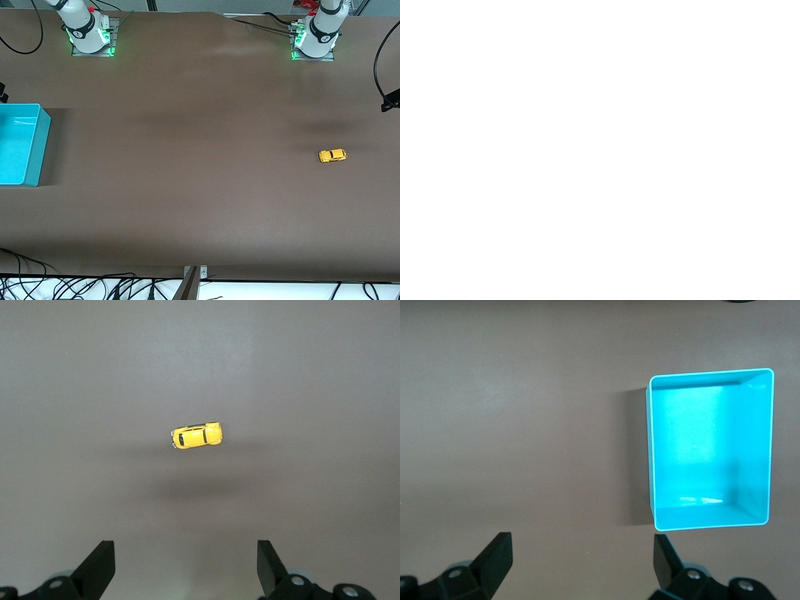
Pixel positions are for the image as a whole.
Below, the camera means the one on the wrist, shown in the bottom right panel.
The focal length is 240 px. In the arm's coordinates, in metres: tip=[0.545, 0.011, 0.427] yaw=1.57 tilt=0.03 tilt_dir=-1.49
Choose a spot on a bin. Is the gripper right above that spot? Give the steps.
Bin: at (650, 450)
Spot straight below the gripper: (600, 454)
Offset right in the picture ~ 0.113 m
Offset up in the picture ~ 0.013 m
Picture right, in the arm's axes = (cos(yaw), sin(yaw)) = (cos(1.57), sin(1.57)) = (0.001, 1.000)
Picture up, in the arm's axes = (-sin(yaw), cos(yaw)) = (-1.000, 0.001)
Move = offset right * picture right + offset up * picture up = 0.113 * (0.001, 1.000) + 0.013 * (-1.000, 0.001) = (-0.013, 0.113) m
Goal = tip + move = (0.545, 0.011) + (-0.013, 0.113) = (0.532, 0.124) m
Length of the move = sqrt((-0.013)**2 + 0.113**2) = 0.114 m
Lined up (within 0.02 m)? 0.114 >= 0.02, so no
